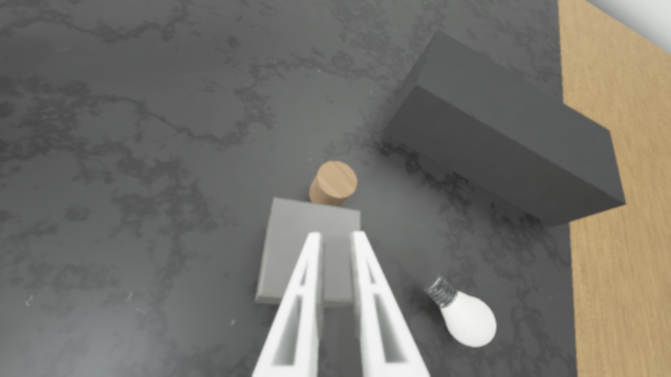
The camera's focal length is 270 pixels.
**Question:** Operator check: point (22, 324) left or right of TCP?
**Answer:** left

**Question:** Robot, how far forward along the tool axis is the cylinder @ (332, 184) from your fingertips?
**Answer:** about 9.0 centimetres

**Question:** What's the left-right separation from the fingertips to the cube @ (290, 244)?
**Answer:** 2.3 centimetres left

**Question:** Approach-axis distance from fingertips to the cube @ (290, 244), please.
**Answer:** about 3.1 centimetres

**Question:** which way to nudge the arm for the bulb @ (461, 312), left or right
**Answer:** right

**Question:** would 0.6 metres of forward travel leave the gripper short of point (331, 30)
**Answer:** no

